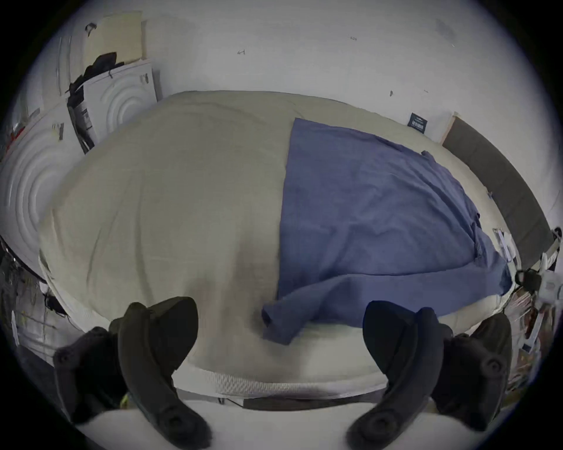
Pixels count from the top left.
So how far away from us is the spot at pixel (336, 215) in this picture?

8.2 in

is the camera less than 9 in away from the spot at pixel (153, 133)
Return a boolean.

false

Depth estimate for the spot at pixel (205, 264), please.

6.2 in

